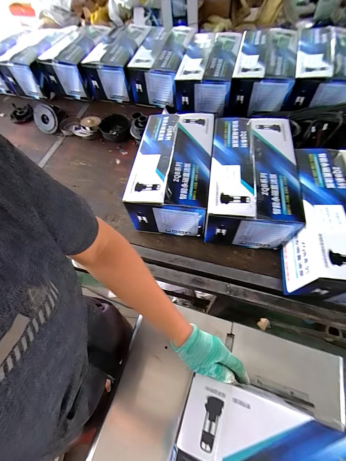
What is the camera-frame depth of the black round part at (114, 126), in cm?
96.7
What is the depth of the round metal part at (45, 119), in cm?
98.2
